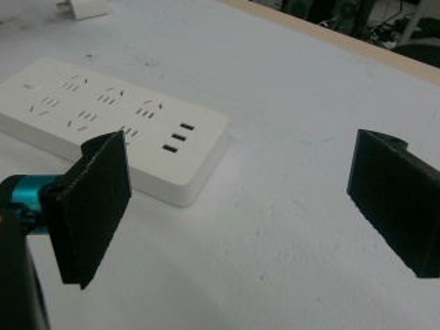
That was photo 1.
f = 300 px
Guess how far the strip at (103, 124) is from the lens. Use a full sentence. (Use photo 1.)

The camera sees the strip at (103, 124) at a depth of 24.3 centimeters.

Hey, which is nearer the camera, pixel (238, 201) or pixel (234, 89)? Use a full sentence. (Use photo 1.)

For pixel (238, 201) versus pixel (234, 89), closer to the camera is pixel (238, 201).

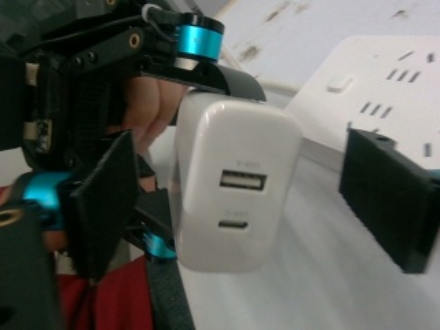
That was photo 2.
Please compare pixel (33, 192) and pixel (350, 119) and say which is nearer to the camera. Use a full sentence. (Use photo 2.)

Of pixel (350, 119) and pixel (33, 192), the one nearer the lens is pixel (33, 192).

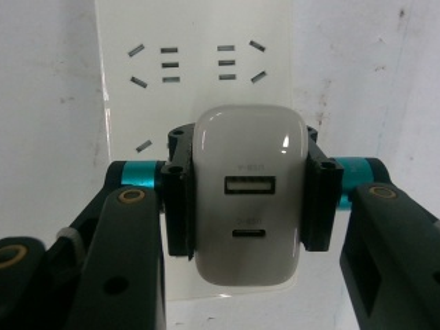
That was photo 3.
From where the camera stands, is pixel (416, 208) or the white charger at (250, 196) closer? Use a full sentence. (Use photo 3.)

Checking pixel (416, 208) against the white charger at (250, 196), the one with less depth is pixel (416, 208).

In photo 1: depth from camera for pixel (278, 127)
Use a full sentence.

The depth of pixel (278, 127) is 29.1 centimeters.

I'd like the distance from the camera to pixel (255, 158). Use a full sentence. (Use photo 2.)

The distance between the lens and pixel (255, 158) is 8.5 centimeters.

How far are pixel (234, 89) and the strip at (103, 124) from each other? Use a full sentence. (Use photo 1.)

The strip at (103, 124) lies at a distance from pixel (234, 89) of about 14.9 centimeters.

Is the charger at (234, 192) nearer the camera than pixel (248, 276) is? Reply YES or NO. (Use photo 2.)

YES

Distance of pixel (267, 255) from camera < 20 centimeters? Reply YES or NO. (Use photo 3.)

YES

